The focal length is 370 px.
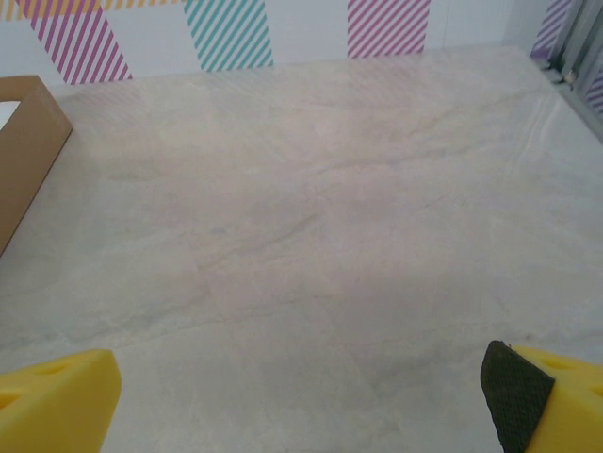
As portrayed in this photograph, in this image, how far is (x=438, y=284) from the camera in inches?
9.26

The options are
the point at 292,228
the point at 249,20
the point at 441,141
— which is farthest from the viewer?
the point at 249,20

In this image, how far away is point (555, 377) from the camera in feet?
0.23

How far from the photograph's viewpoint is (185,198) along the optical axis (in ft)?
1.01

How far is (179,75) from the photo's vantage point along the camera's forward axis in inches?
17.63

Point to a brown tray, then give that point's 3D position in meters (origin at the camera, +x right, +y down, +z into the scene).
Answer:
(24, 142), at (-0.239, -0.075, 0.321)

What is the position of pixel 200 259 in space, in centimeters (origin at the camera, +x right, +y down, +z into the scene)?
(-7.0, 2.2, 26.6)

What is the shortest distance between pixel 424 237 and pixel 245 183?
15.0 centimetres

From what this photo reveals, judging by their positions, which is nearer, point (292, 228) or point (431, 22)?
point (292, 228)

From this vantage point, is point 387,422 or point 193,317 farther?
point 193,317

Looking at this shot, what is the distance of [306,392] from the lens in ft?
0.66

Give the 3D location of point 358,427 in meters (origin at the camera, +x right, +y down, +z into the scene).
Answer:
(0.031, 0.102, 0.188)

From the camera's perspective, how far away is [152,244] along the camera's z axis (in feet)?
0.92

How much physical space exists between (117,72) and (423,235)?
0.41 meters

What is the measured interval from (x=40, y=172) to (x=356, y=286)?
304 mm

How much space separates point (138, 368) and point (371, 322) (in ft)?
0.47

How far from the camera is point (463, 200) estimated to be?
27.8 cm

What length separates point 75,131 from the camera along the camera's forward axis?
0.39 m
